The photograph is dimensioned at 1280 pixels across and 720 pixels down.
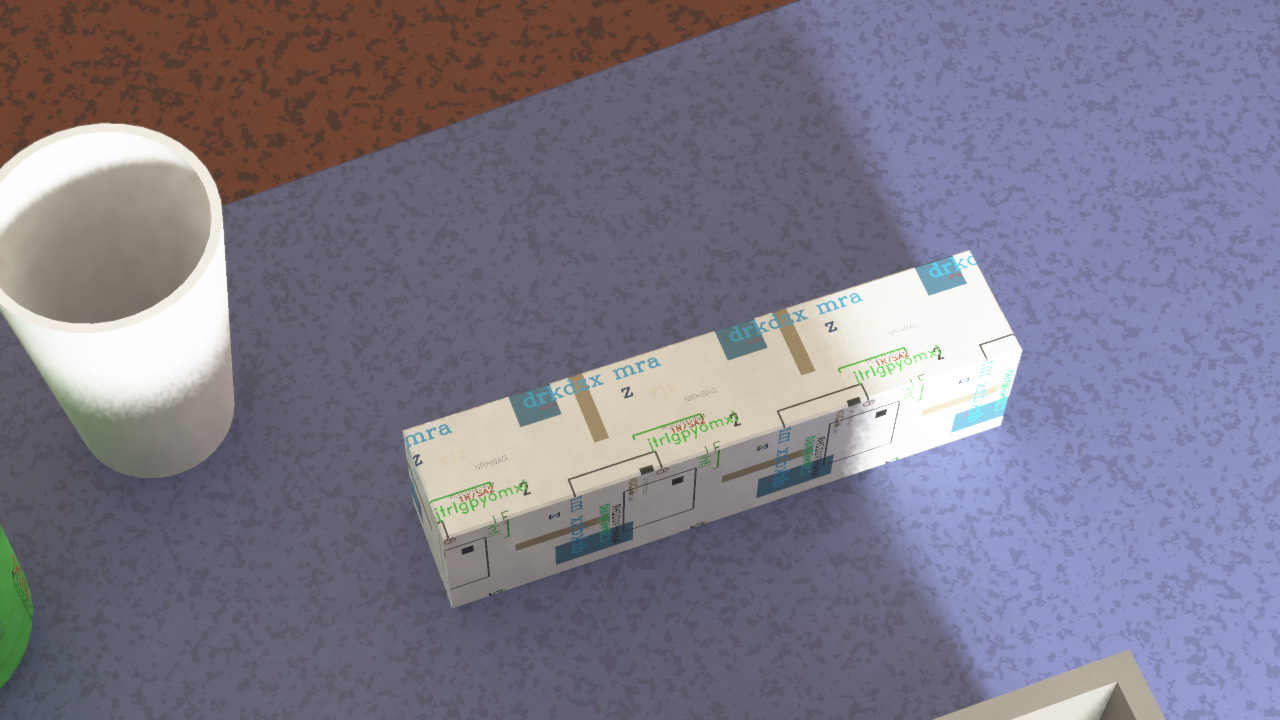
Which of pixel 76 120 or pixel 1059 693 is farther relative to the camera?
pixel 76 120

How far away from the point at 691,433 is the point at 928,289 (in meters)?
0.087

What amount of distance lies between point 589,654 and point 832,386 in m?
0.107

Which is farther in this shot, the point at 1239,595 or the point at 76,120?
the point at 76,120

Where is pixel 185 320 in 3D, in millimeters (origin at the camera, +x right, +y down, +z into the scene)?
(-125, -11, 687)

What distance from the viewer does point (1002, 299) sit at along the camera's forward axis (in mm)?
802

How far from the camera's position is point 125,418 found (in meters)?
0.723

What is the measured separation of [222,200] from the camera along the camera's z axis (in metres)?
1.596

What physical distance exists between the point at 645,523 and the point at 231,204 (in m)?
0.183

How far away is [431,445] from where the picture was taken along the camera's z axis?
0.718m

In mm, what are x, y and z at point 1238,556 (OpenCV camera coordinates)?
(182, 60, 757)

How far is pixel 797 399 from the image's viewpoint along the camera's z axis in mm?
727

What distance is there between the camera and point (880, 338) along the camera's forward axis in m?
0.738

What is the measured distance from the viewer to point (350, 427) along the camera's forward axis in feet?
2.545

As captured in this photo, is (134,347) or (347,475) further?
(347,475)

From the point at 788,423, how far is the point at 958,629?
0.274ft

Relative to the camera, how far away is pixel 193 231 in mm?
725

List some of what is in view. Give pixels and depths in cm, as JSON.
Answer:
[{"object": "cup", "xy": [114, 260], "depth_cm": 74.8}]
